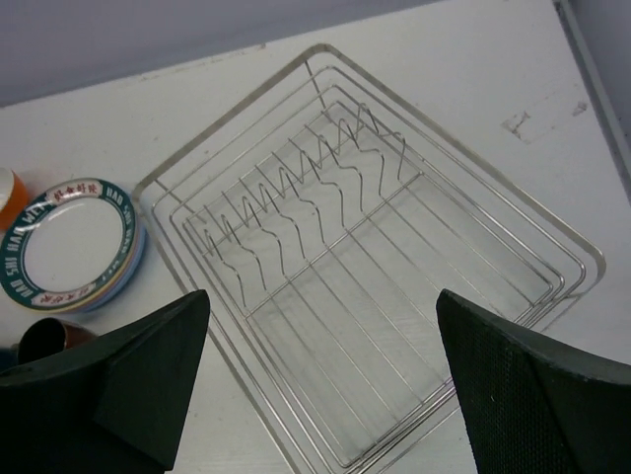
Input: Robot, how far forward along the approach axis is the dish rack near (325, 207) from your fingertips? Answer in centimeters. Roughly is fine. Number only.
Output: 28
